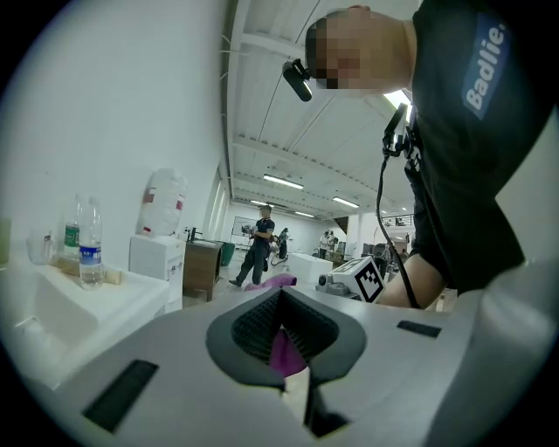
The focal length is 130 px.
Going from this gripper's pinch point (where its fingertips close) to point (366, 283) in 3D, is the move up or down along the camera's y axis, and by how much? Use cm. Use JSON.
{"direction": "down", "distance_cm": 4.0}

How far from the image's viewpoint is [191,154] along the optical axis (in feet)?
4.097

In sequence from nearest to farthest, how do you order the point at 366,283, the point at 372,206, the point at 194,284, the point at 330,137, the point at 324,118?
the point at 366,283 → the point at 194,284 → the point at 324,118 → the point at 330,137 → the point at 372,206

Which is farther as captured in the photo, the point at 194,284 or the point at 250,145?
the point at 250,145

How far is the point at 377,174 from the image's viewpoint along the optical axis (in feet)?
9.075

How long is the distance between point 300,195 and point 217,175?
2830mm

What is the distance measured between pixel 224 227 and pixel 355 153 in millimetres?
4471

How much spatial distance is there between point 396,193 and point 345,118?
3.203 metres

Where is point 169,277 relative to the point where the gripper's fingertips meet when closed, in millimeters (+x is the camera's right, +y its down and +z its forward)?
(-702, 286, 528)

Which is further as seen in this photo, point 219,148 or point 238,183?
point 238,183

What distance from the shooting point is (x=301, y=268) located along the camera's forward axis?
3.514 metres

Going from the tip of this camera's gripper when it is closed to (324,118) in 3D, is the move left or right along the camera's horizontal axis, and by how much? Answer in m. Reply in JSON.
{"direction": "right", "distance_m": 0.683}

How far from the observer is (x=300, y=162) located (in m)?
2.837

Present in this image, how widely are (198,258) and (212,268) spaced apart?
0.195 metres

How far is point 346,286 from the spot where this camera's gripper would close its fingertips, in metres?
0.122

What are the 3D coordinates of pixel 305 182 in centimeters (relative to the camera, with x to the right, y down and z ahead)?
(75.7, -127.5, 399.4)

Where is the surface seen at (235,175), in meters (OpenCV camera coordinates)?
(-1.499, -1.566, 4.065)

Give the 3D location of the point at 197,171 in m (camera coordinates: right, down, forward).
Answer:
(-1.132, -0.697, 1.557)

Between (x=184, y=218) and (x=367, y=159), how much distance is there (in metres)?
3.449

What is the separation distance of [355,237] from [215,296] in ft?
15.118

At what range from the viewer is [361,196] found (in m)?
4.114

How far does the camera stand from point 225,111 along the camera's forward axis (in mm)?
1657

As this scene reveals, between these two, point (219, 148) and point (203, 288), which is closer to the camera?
point (203, 288)

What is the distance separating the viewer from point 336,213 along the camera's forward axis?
4682 mm

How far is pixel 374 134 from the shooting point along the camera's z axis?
5.638 feet

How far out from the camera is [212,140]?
1.769 meters

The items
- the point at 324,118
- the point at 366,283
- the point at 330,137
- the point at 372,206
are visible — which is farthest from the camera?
the point at 372,206
